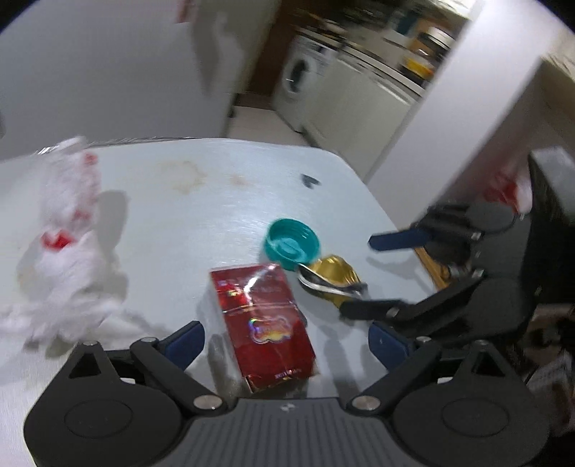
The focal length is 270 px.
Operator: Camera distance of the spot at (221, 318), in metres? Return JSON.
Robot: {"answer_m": 0.182}
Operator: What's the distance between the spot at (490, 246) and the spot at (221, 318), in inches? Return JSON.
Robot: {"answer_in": 7.8}
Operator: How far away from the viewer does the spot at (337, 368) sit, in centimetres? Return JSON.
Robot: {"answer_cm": 18.9}
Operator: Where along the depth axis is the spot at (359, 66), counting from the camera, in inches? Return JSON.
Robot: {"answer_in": 55.3}
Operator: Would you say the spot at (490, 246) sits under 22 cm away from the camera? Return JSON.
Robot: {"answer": true}
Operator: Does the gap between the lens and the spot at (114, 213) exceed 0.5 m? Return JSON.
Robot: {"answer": false}
